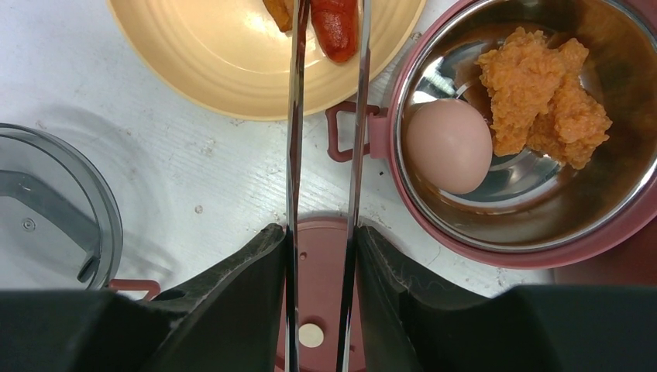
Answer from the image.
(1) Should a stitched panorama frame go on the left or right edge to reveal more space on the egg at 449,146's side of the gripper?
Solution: right
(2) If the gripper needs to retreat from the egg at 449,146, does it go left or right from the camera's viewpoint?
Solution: left
